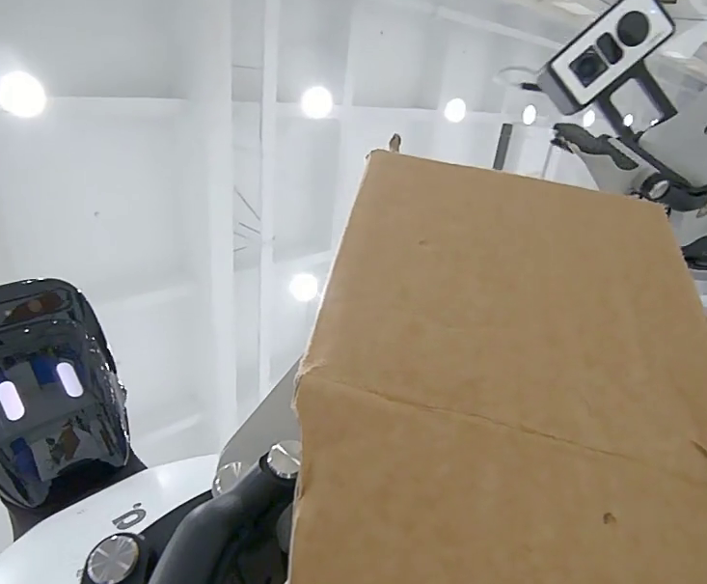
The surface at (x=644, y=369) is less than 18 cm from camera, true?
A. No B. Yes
B
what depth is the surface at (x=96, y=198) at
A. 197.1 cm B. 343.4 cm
B
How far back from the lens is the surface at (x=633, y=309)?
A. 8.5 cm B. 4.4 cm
A
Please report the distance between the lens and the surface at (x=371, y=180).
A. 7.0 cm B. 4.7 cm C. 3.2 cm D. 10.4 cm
D
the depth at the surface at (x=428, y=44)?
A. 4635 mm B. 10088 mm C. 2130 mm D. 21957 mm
A
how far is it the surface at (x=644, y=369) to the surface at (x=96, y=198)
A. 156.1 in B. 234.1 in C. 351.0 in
A
